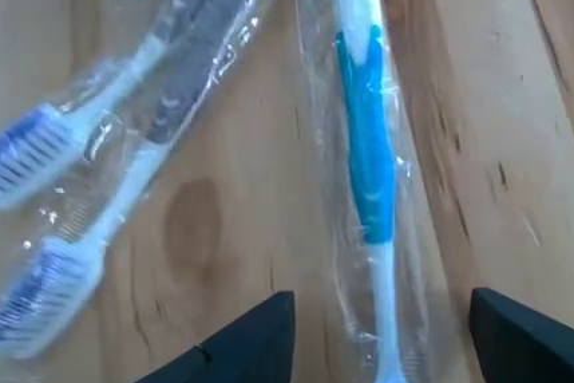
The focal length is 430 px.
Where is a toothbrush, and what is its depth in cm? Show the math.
Pixel: (44, 297)
Endpoints: (5, 354), (217, 51)
Apparent size = sqrt((217 - 5)^2 + (354 - 51)^2) = 370 px
Actual size ≈ 9.8 cm
Distance = focal length * actual size / apparent size = 430 * 9.8 / 370 = 11.4 cm
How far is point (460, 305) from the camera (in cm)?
11.1
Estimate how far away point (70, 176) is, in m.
0.125
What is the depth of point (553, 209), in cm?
11.5
